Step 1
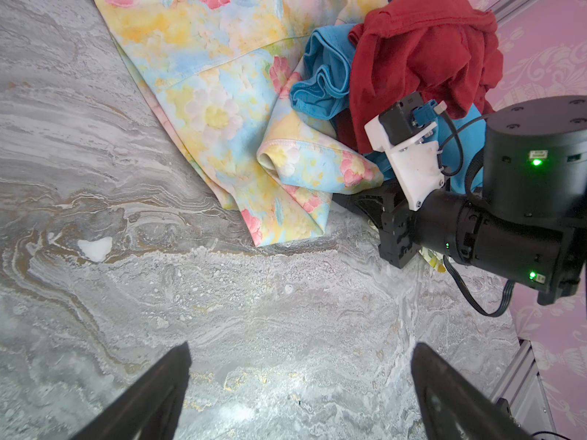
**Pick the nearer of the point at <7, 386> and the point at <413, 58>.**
point at <7, 386>

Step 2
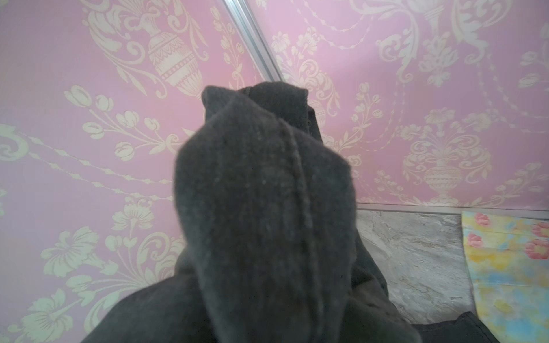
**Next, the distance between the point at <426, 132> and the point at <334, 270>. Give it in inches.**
21.4

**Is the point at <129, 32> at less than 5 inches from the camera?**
Nope

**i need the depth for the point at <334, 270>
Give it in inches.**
2.5

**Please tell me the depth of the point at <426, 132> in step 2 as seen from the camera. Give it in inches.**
18.4

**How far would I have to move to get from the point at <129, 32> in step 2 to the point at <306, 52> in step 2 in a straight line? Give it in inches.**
13.4

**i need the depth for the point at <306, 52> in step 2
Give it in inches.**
17.7

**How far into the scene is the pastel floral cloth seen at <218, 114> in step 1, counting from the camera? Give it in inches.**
9.7

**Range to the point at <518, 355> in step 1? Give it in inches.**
21.9

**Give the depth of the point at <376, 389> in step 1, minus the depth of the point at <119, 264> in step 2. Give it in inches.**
2.2

